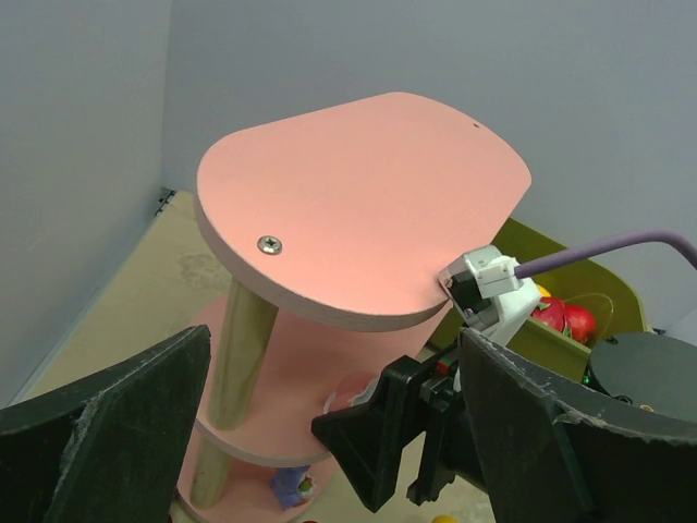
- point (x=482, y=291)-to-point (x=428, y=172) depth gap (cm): 13.1
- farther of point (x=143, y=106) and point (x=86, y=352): point (x=143, y=106)
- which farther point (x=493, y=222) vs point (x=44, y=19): point (x=44, y=19)
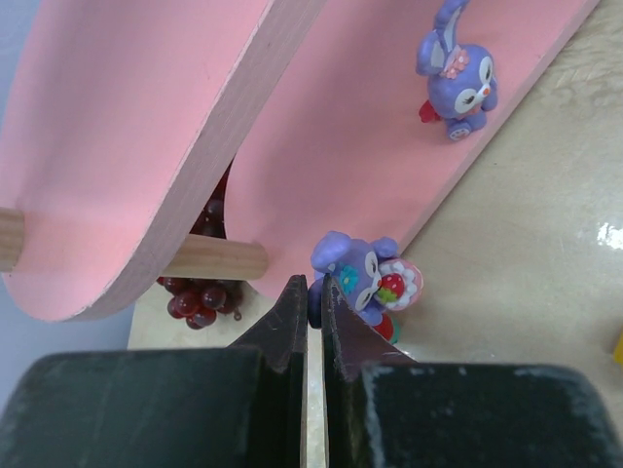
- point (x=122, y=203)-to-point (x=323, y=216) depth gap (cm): 15.6
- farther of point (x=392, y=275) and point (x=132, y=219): point (x=392, y=275)
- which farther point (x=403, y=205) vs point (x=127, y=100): point (x=403, y=205)
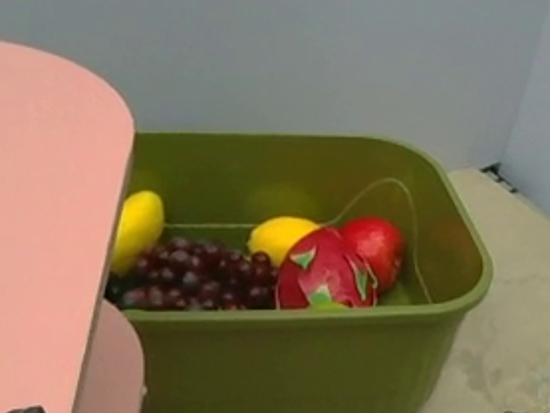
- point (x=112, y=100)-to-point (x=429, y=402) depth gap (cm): 32.3
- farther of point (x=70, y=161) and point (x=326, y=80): point (x=326, y=80)
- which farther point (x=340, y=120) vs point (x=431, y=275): point (x=340, y=120)
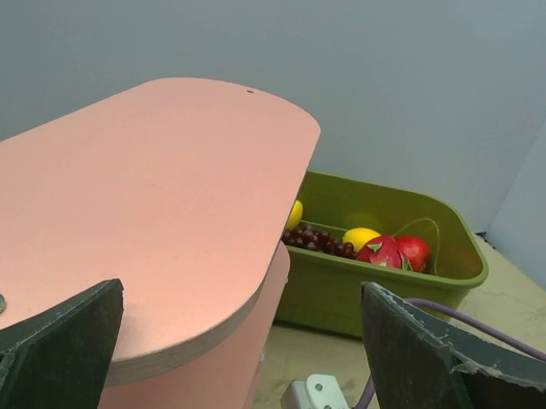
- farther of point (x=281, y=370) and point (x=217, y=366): point (x=281, y=370)
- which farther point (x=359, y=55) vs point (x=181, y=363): point (x=359, y=55)
